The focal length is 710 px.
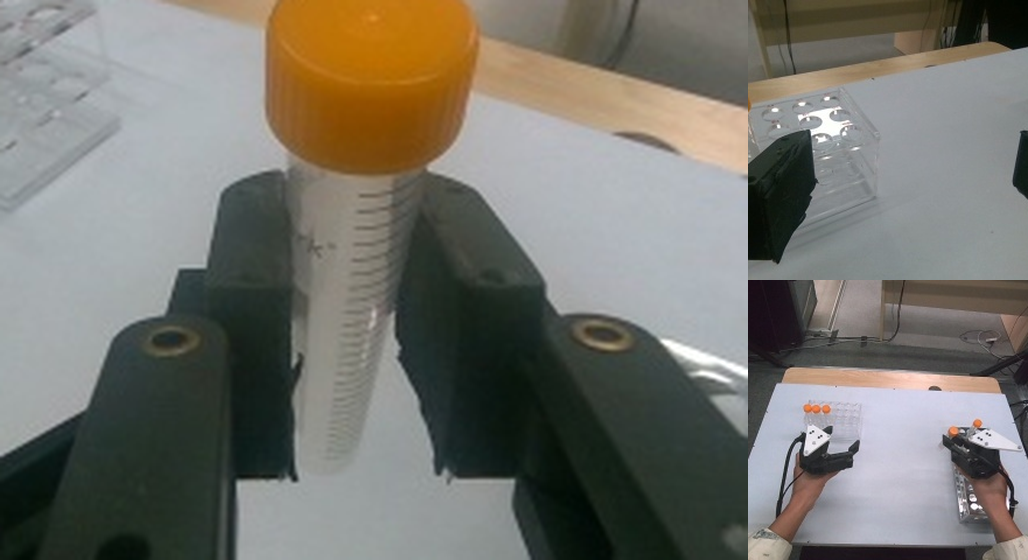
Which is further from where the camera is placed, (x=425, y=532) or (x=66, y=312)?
(x=66, y=312)

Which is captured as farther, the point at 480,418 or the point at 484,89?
the point at 484,89

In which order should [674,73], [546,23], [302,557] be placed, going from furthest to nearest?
1. [546,23]
2. [674,73]
3. [302,557]

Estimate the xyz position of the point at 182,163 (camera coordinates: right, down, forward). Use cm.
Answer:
(-9.8, -6.0, 35.0)

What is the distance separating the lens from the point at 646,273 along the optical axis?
326 millimetres

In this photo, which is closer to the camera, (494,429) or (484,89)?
(494,429)

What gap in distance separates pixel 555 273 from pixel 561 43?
1.448 metres

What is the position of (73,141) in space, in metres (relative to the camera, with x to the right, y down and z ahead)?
(-0.157, -0.072, 0.348)

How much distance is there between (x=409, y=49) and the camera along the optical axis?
5.8cm

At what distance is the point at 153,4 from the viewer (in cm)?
46.0

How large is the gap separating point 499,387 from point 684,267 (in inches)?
10.95

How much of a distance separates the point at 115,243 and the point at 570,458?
0.913 ft

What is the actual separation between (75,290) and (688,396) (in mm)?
271

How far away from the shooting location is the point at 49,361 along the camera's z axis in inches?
10.42

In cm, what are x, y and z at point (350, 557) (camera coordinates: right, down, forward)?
(-0.8, 8.8, 22.9)

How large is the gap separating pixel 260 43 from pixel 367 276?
0.388 m

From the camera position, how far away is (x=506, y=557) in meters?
0.234

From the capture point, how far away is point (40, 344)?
27.0cm

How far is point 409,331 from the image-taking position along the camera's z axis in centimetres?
9.4

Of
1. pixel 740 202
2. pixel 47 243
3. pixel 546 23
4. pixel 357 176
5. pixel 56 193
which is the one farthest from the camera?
pixel 546 23

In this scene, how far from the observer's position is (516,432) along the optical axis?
0.083 meters

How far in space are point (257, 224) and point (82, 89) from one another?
29.4 cm

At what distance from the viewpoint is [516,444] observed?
84mm
